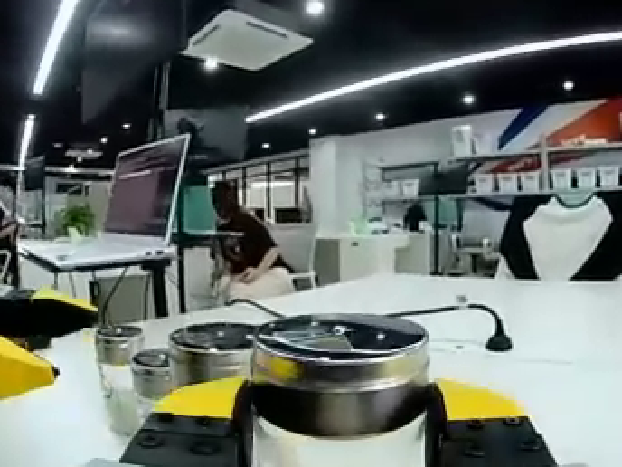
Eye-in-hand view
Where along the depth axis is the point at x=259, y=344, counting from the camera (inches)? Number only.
4.3
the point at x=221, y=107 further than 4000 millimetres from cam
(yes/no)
no
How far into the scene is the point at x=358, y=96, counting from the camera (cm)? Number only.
544.5
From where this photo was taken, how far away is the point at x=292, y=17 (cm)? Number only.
299.1
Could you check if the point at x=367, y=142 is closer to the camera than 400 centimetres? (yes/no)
no
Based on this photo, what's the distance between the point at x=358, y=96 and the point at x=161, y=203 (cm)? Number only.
519.0
